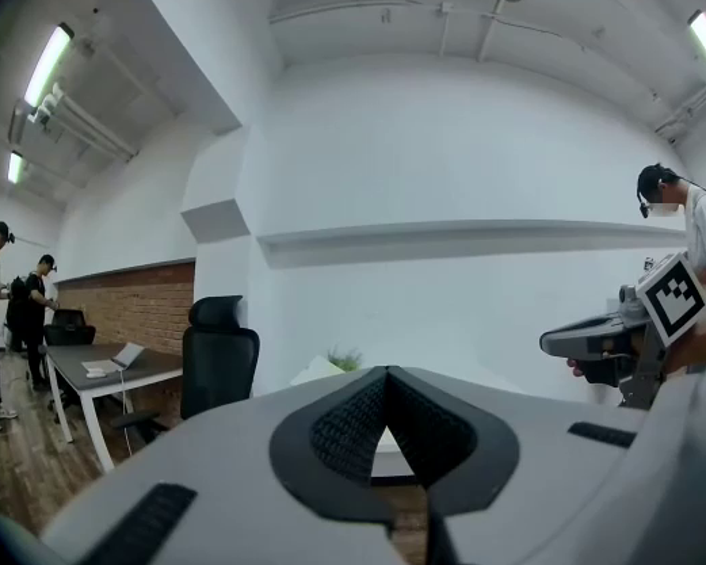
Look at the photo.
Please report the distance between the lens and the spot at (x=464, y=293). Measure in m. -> around 0.987 meters
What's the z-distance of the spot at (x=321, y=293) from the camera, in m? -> around 1.120 meters
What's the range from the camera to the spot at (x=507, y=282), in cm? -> around 94.6 centimeters
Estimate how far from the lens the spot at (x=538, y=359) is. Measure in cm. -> around 85.7 centimeters
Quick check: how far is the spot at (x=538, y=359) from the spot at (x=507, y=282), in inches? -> around 19.7 inches
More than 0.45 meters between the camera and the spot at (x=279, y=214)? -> yes
